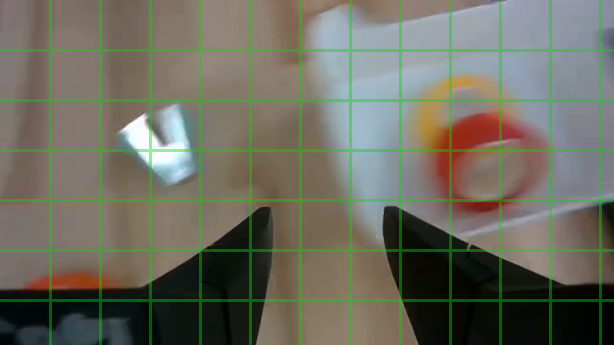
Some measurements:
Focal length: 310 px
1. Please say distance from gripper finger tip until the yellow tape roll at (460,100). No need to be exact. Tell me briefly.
The distance separating the yellow tape roll at (460,100) from the fingertips is 17 cm.
